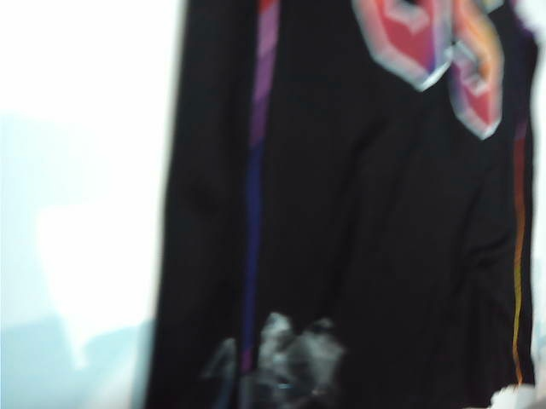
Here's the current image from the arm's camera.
Let me know whether pixel [32, 206] is farther from the camera than 20 centimeters.
=> No.
Let me know whether pixel [93, 271] is farther from the camera than 24 centimeters.
=> No.
Let me know whether pixel [14, 80] is farther from the camera than 14 centimeters.
=> No.
Let me know whether pixel [150, 89] is farther from the camera than 5 centimeters.
=> Yes.
Let me know whether pixel [21, 263] is farther from the camera than 5 centimeters.
=> Yes.
Let me know whether pixel [182, 19] is farther from the camera than 6 centimeters.
=> Yes.
Estimate the camera's range to pixel [469, 216]. In cm, please. No need to be exact.
=> 31 centimeters.
